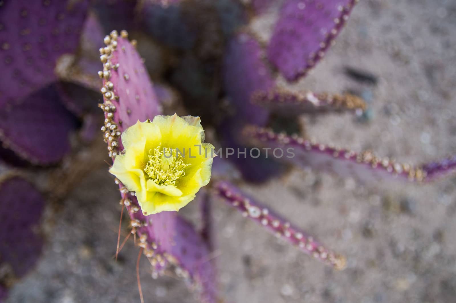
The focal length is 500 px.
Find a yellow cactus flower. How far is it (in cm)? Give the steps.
Position in the image: (164, 162)
Edge pixels: (136, 195), (199, 121)
Size in pixels = √((199 − 136)² + (195 − 121)²) = 97 px
Physical size ≈ 6.3 cm
Distance = focal length × physical size / size in pixels = 500 × 6.3 / 97 = 32.5 cm
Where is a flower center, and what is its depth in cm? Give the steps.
Position in the image: (165, 166)
Edge pixels: (148, 159), (184, 174)
Size in pixels = √((184 − 148)² + (174 − 159)²) = 39 px
Physical size ≈ 2.5 cm
Distance = focal length × physical size / size in pixels = 500 × 2.5 / 39 = 32.1 cm
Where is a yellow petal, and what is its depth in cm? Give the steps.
Position in the image: (178, 132)
Edge pixels: (152, 122), (201, 141)
Size in pixels = √((201 − 152)² + (141 − 122)²) = 53 px
Physical size ≈ 3.4 cm
Distance = focal length × physical size / size in pixels = 500 × 3.4 / 53 = 32.1 cm
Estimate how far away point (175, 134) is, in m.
0.325
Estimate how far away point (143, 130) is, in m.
0.317
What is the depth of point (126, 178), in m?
0.305
